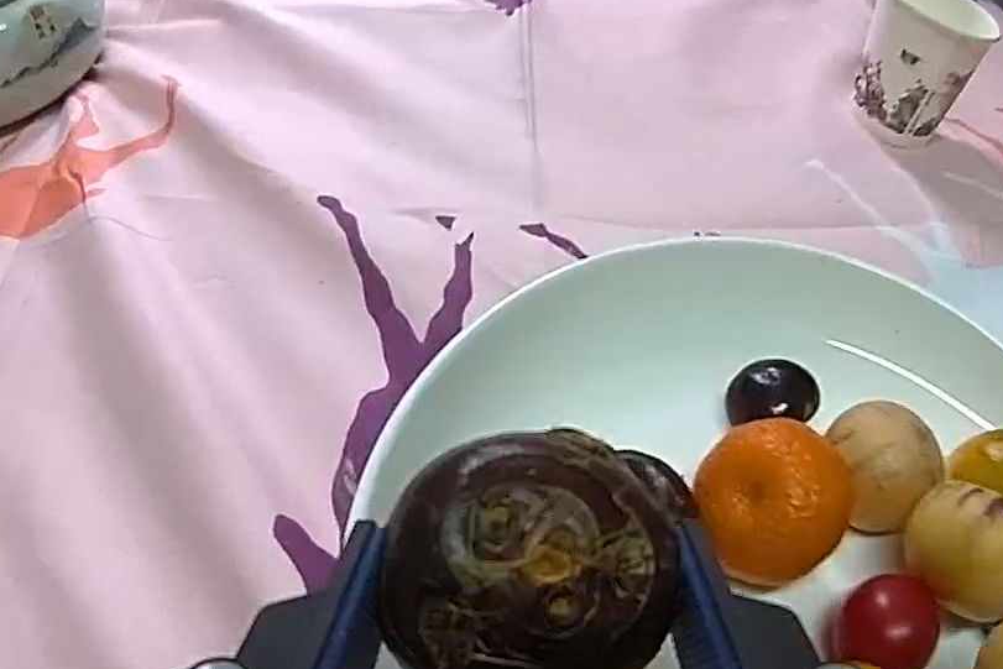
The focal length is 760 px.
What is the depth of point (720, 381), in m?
0.256
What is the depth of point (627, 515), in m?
0.108
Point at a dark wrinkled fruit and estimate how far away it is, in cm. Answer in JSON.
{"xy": [527, 576], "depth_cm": 10.0}
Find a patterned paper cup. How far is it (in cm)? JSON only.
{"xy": [933, 35], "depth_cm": 31.7}
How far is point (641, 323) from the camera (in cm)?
25.5
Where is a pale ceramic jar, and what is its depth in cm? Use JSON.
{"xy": [5, 24], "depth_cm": 31.1}
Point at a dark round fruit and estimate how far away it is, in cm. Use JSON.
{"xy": [774, 387], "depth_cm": 23.3}
